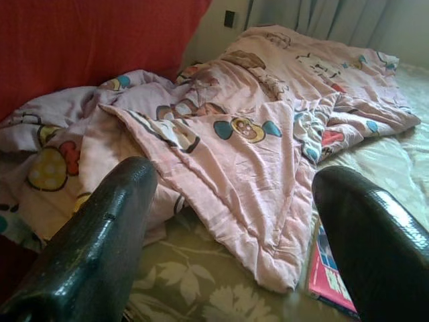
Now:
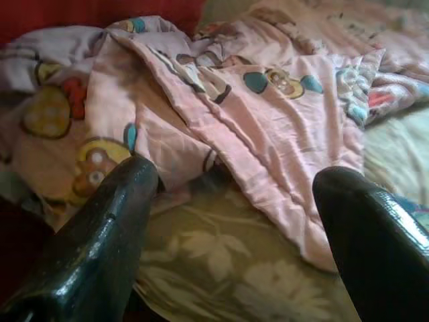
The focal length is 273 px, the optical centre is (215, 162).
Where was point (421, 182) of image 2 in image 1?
hidden
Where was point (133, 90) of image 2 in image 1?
[117, 148]
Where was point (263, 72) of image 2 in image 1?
[230, 121]
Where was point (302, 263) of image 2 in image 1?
[256, 286]
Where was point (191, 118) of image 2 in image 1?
[164, 170]
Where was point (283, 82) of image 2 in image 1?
[248, 128]
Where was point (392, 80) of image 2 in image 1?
[343, 120]
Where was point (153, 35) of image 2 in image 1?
[136, 90]
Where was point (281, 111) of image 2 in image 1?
[244, 155]
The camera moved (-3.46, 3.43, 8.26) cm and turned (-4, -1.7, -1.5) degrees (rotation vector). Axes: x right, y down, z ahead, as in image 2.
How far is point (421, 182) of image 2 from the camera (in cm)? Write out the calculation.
Same point in image 1: hidden, so can't triangulate
Depth by eye ≈ 43.4 cm
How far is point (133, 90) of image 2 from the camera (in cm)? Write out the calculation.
Same point in image 1: (117, 148)
Lens distortion: small
Without the rotation = (117, 148) rotated by (4, 1.7, 1.5) degrees = (126, 127)
Parallax in y = 127 - 90 = 37 px
Pixels from centre = 127 - 162 = -35 px
Depth = (focal length · move down - pixels from centre · move ahead) / parallax = (273 · 3.43 - (-35) · 8.26) / 37 = (936.39 - (-289.1)) / 37 = 1225.49 / 37 = 33.1 cm
